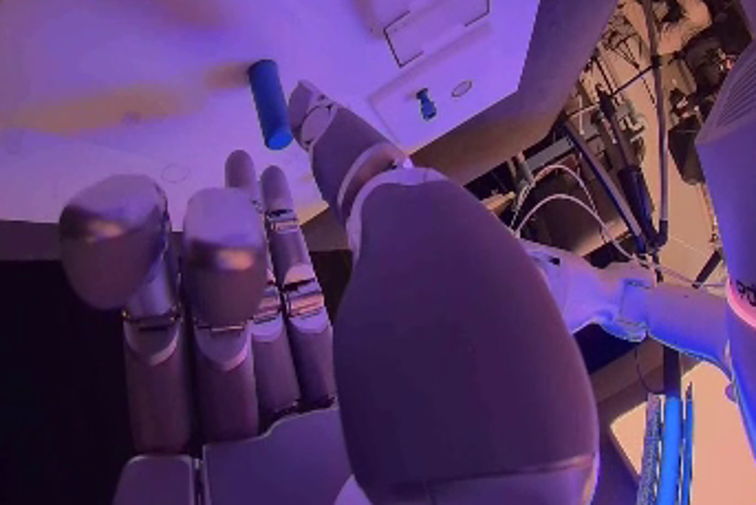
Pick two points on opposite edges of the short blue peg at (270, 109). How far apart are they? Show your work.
True span: about 4.1 cm
Endpoints: (260, 60), (279, 148)
Span in pixels = sqrt((279 - 260)^2 + (148 - 60)^2) = 90 px
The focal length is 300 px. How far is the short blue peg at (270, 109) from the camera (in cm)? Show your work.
Distance = focal length * true span / span in pixels = 300 * 4.1 / 90 = 13.7 cm
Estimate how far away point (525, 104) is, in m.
0.40
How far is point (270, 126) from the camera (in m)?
0.13
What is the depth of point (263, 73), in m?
0.14
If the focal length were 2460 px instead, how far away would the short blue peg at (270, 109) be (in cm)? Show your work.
Distance = focal length * true span / span in pixels = 2460 * 4.1 / 90 = 112.1 cm
